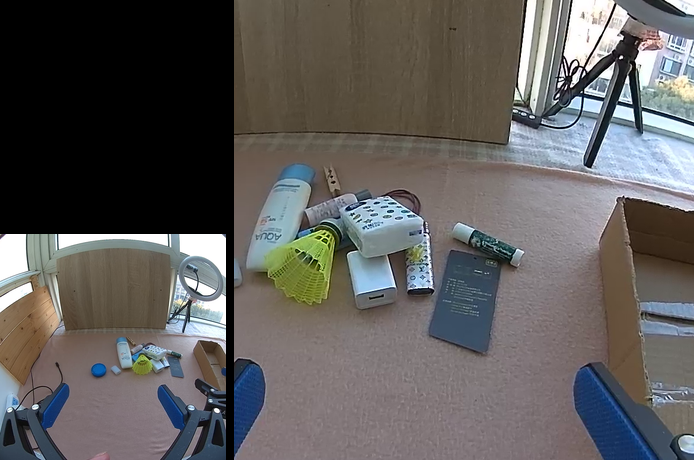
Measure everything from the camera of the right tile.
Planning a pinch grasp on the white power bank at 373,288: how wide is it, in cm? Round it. 4 centimeters.
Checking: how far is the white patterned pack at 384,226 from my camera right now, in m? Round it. 0.29 meters.
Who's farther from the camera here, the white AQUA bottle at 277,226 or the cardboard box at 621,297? The white AQUA bottle.
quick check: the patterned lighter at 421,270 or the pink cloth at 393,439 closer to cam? The pink cloth.
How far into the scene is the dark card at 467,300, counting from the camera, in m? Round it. 0.31 meters.
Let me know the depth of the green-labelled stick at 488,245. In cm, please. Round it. 33 centimeters.
